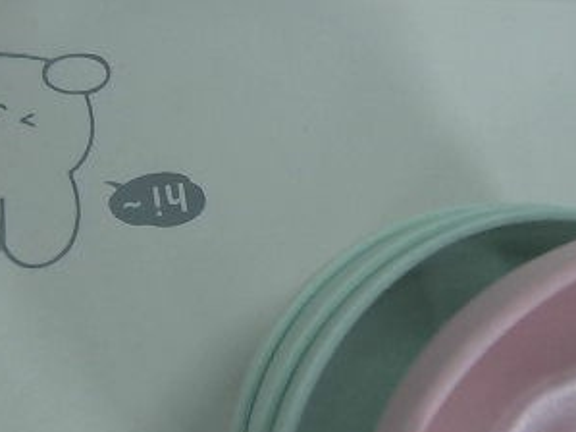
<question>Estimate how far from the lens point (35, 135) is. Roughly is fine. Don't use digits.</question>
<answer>twenty-six centimetres</answer>
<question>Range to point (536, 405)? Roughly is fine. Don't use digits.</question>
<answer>twenty-two centimetres</answer>
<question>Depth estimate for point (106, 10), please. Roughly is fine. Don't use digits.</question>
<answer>twenty-six centimetres</answer>
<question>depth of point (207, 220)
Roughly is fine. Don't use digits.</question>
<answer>twenty-seven centimetres</answer>
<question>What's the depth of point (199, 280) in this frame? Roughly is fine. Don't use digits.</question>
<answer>twenty-seven centimetres</answer>
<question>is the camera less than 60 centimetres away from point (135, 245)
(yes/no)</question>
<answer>yes</answer>
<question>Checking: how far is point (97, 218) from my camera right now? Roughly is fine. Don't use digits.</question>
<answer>twenty-six centimetres</answer>
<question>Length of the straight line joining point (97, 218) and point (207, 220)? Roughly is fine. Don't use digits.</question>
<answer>three centimetres</answer>
